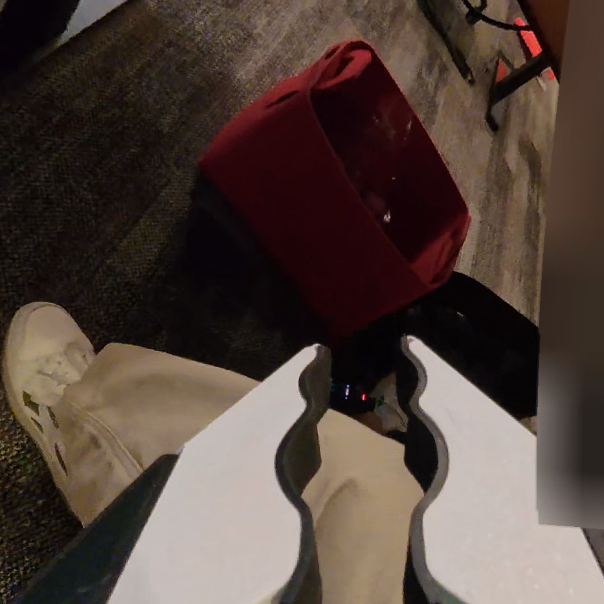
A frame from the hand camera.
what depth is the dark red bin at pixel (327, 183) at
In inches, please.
34.9 in
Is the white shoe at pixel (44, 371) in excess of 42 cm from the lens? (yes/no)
Yes
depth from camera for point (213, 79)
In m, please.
1.157 m
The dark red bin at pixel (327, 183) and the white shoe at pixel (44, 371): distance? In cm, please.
49.6 cm
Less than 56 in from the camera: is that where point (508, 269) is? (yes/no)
No
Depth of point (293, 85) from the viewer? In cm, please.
94.1 cm
